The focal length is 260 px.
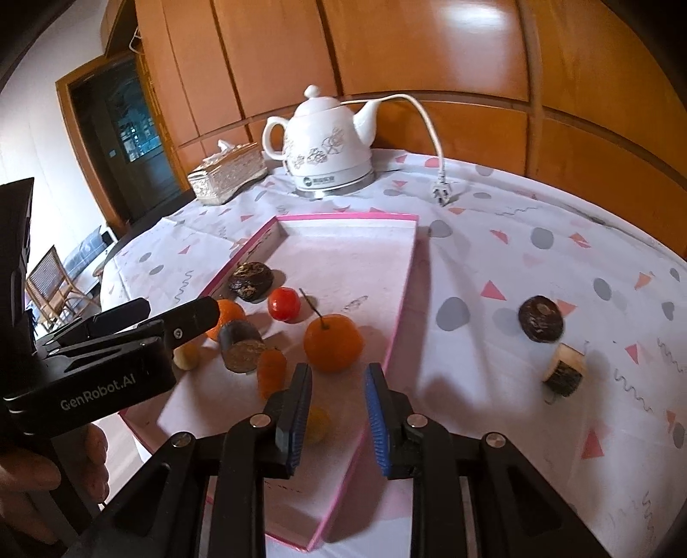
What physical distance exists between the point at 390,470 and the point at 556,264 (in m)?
0.295

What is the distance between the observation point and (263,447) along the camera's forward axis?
0.069m

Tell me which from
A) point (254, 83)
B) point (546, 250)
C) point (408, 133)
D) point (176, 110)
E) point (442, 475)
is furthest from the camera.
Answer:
point (176, 110)

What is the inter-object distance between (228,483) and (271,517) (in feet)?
0.358

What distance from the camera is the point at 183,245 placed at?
425mm

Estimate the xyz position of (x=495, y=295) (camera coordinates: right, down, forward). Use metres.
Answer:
(0.146, -0.004, 0.213)

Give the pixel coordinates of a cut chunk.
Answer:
(563, 369)

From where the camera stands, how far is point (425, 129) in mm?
396

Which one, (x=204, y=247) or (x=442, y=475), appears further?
(x=204, y=247)

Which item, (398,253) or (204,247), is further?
(204,247)

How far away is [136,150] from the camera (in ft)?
9.179

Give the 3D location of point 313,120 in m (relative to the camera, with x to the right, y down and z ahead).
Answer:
(-0.038, -0.284, 0.349)

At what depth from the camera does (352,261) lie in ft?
0.897

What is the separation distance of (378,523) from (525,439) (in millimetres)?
107

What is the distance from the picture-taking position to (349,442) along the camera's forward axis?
146 millimetres

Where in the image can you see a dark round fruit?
(540, 319)

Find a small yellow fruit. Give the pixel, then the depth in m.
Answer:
(319, 425), 0.141 m

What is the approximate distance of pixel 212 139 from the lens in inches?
31.85

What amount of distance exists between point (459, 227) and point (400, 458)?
0.899 ft

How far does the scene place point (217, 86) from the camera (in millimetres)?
594
